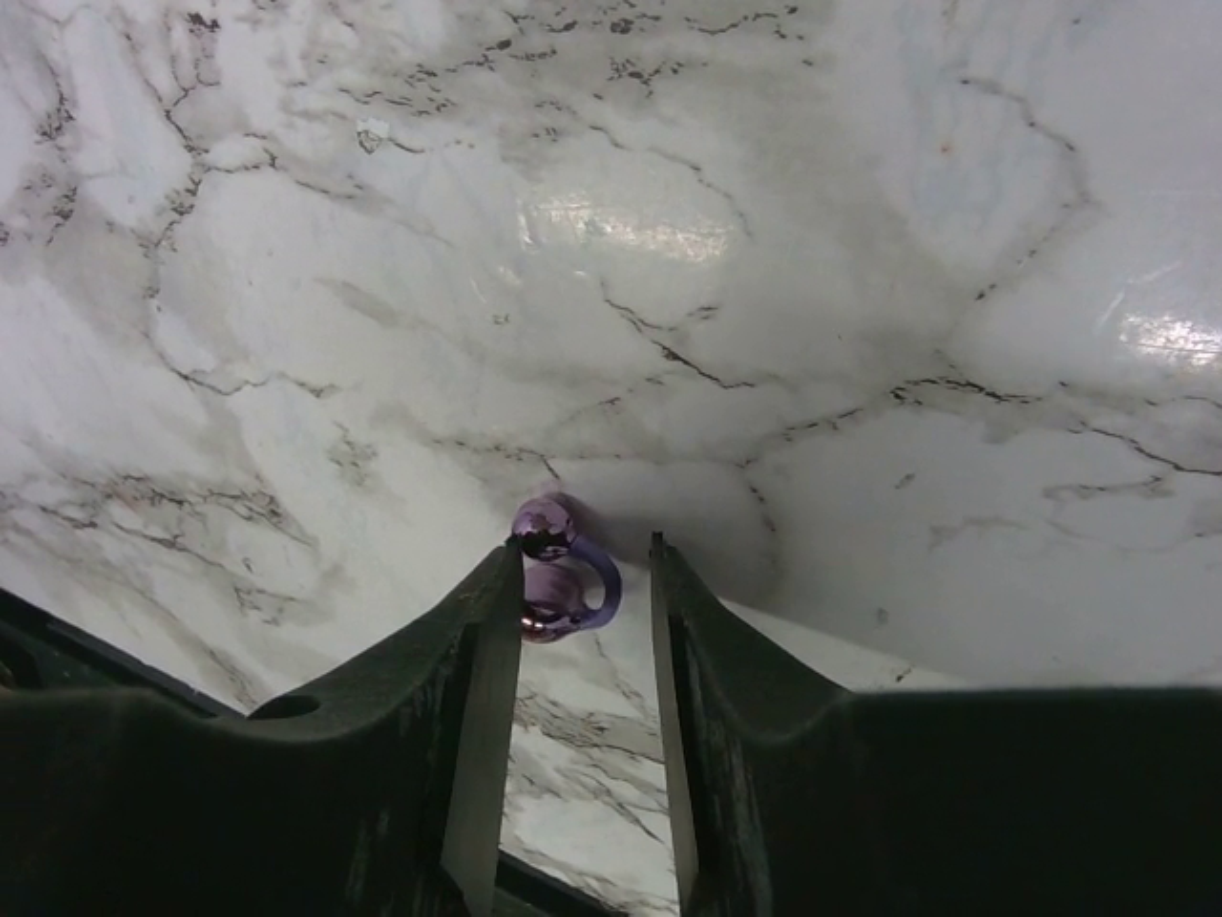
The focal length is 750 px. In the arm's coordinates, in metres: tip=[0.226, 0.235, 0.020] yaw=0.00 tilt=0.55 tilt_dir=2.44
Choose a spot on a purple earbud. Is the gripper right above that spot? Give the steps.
Purple earbud: at (558, 612)
Where the gripper would land: (598, 545)
Gap right in the picture ≈ -0.005 m
Gap up in the picture ≈ -0.012 m
Picture right, in the arm's axes = (cos(yaw), sin(yaw)) = (cos(0.00), sin(0.00)) = (1.000, 0.000)
Picture up, in the arm's axes = (-sin(yaw), cos(yaw)) = (0.000, 1.000)
Move = gap right × picture right + gap up × picture up = -0.005 × (1.000, 0.000) + (-0.012) × (0.000, 1.000) = (-0.005, -0.012) m
Target = tip + move = (0.226, 0.235) + (-0.005, -0.012) = (0.221, 0.223) m
Length of the move = √((-0.005)² + (-0.012)²) = 0.013 m
Lined up (within 0.02 m)? 0.013 < 0.02, so yes
